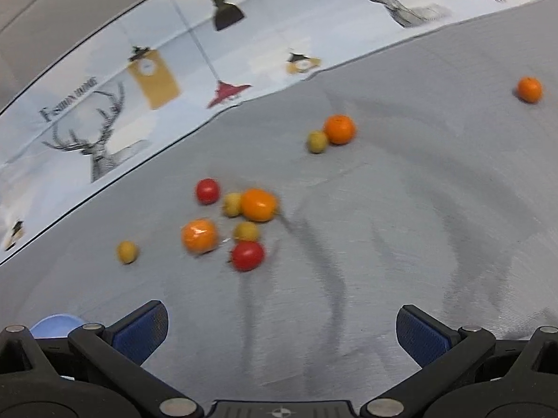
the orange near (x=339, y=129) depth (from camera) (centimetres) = 41.2
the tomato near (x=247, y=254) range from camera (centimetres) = 35.0
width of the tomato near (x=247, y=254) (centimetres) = 3.4
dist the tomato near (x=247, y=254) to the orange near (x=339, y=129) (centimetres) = 18.8
